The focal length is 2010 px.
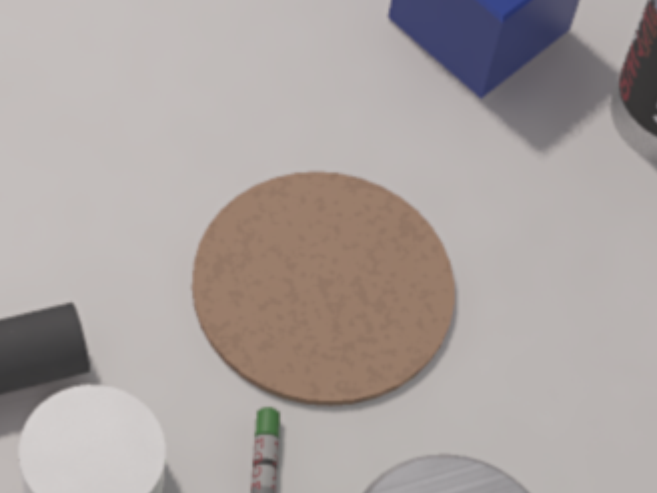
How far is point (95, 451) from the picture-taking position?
65.2cm

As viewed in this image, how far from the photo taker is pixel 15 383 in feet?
2.192

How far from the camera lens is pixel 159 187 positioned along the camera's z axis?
0.731 m

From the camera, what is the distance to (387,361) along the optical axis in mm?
699

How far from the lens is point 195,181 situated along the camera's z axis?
0.734 m

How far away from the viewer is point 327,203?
72.9 centimetres

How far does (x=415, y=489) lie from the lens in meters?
0.554

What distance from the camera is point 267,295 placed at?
2.321ft
